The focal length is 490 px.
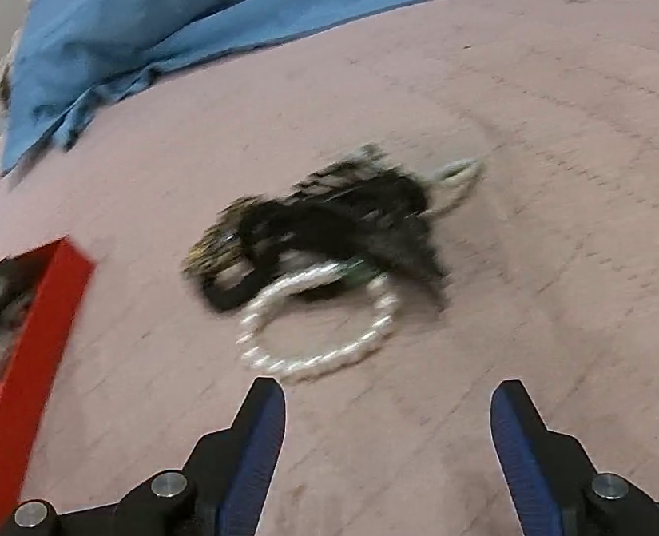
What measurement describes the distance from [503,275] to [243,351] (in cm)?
12.7

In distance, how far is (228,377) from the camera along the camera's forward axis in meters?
0.231

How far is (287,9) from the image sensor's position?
43.8cm

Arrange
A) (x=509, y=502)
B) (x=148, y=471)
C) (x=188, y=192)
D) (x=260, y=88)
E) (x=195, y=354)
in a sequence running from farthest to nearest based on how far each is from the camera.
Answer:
(x=260, y=88), (x=188, y=192), (x=195, y=354), (x=148, y=471), (x=509, y=502)

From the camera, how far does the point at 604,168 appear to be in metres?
0.196

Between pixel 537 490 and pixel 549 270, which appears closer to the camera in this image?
pixel 537 490

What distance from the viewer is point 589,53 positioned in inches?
9.46

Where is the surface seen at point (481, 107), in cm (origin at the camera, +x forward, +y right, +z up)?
(25.6, 8.4, 9.0)

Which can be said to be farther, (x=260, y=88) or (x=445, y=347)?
(x=260, y=88)

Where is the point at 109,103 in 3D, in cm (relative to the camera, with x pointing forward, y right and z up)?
(58.1, -29.8, 21.4)

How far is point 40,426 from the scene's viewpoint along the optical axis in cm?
27.7

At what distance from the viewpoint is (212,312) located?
0.263 m

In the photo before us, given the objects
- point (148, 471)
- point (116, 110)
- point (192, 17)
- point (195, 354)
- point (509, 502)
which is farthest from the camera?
point (116, 110)

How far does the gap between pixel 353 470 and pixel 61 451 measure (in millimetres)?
195

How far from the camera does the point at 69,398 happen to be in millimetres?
280

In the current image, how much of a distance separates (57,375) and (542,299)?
11.98 inches

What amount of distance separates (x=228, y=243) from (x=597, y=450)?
213 millimetres

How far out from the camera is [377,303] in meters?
0.214

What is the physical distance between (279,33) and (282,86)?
105 millimetres

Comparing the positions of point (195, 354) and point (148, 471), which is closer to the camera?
point (148, 471)

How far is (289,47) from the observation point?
0.414 metres

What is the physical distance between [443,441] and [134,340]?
0.196m

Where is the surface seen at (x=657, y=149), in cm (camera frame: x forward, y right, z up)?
(18.5, 15.0, 5.5)
